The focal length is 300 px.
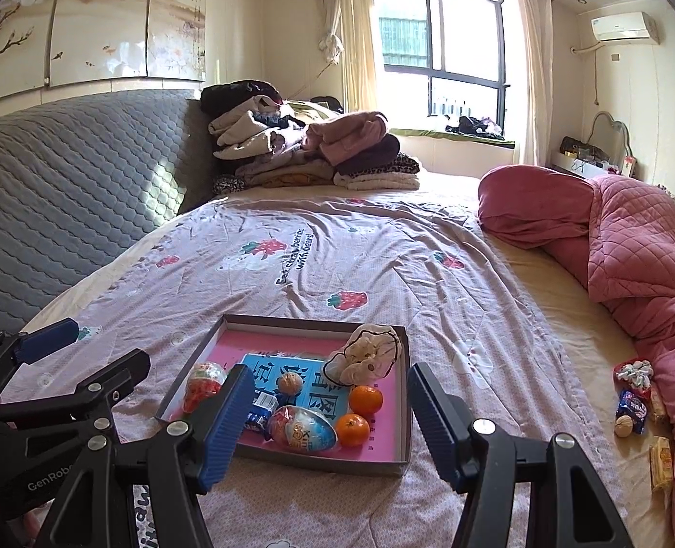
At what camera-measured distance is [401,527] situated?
20.0 cm

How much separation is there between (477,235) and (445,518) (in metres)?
0.70

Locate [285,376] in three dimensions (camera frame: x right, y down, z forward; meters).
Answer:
(-0.066, 0.128, 0.351)

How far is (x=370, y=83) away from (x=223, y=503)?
2.79 metres

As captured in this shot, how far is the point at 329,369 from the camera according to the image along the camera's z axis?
14.67 inches

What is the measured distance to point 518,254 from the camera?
2.304ft

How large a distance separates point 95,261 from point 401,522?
0.99m

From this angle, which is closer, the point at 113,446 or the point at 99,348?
the point at 113,446

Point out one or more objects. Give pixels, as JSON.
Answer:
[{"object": "grey quilted headboard", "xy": [71, 182]}]

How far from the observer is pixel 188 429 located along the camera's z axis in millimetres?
71

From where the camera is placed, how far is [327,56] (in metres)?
2.16

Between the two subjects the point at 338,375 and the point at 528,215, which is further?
the point at 528,215

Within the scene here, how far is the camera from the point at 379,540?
189 millimetres

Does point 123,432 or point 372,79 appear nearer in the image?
point 123,432

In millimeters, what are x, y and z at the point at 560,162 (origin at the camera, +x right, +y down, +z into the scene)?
(2204, -1144, 2155)

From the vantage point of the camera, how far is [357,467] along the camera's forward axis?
25.1cm

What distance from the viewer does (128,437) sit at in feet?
0.89

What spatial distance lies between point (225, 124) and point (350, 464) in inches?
59.33
